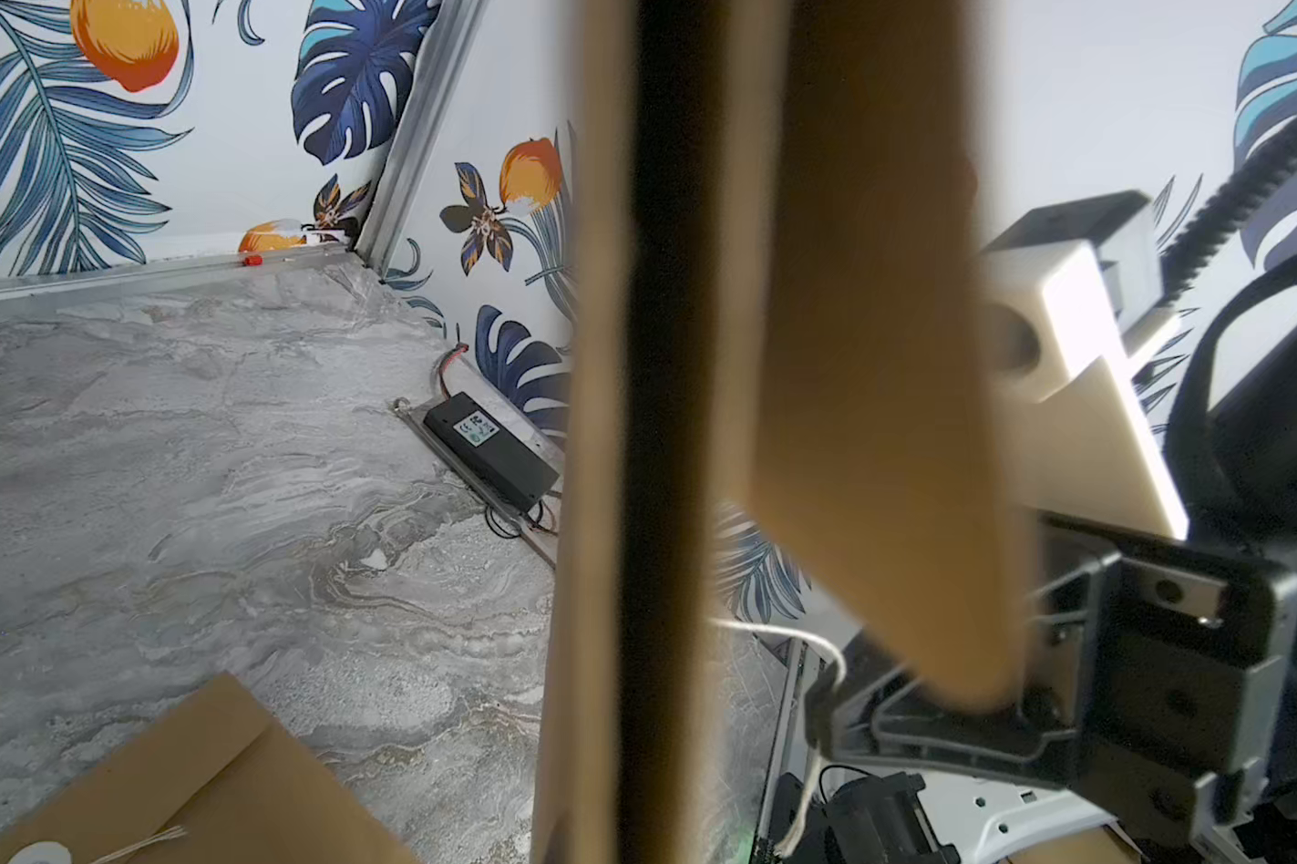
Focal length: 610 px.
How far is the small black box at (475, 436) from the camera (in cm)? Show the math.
True span ≈ 13.9 cm
Edges: (438, 403), (541, 495)
Apparent span = √((541 - 438)² + (495 - 403)²) = 138 px
Depth = focal length · true span / apparent span = 610 · 13.9 / 138 = 61.4 cm
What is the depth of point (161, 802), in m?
0.327
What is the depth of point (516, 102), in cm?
68.5
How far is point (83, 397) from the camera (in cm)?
44.6
